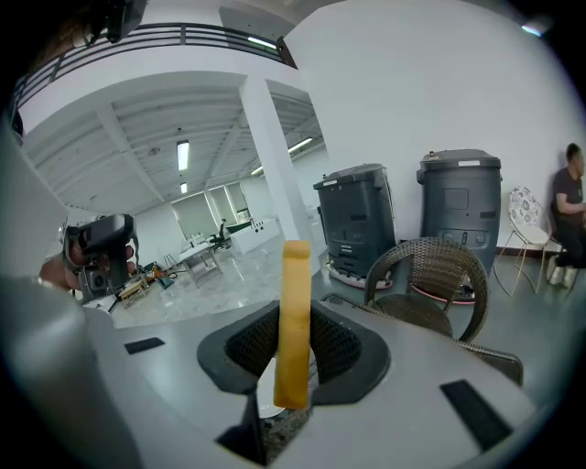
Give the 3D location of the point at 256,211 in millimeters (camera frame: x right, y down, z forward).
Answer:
(-1572, -957, 5666)

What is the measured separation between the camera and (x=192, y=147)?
216.0cm

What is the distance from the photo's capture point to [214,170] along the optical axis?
363.4 centimetres

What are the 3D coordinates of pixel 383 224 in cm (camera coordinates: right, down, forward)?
(69.0, -7.0, 96.5)

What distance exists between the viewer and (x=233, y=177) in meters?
5.142

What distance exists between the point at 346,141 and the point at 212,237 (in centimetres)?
561.6

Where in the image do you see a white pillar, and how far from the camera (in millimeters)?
[273,157], 1165 millimeters

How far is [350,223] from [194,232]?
19.675ft

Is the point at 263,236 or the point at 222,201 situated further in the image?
the point at 222,201

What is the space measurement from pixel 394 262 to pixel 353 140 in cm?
148.9

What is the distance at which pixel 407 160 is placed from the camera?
1089 millimetres

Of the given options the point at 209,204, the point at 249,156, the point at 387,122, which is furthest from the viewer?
the point at 209,204

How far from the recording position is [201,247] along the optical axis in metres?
2.710

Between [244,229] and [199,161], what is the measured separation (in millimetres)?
2283

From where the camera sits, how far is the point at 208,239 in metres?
5.158

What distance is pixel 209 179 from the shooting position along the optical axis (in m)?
4.176

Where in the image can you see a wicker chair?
[429,274]

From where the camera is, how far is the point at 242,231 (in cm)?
401.7

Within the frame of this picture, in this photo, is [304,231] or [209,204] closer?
[304,231]
